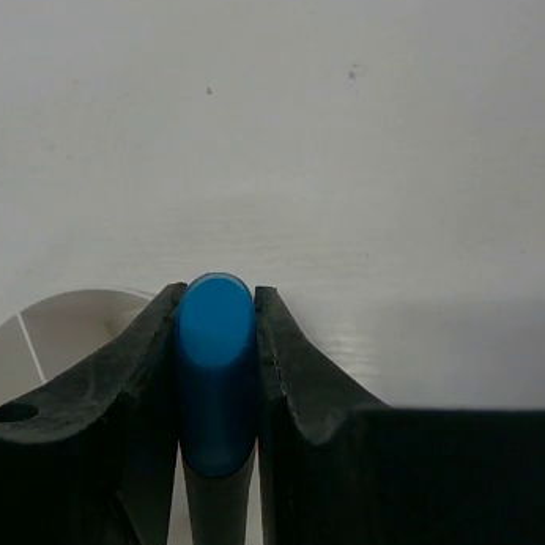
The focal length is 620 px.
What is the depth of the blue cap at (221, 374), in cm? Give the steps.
Actual size ≈ 1.2 cm
Endpoints: (178, 376), (257, 374)
Size in the image = √((257 − 178)² + (376 − 374)²) = 79 px
Depth = focal length × actual size ÷ size in the image = 620 × 1.2 ÷ 79 = 9.4 cm
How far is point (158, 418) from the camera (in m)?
0.074
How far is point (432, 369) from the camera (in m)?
0.288
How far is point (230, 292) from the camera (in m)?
0.123
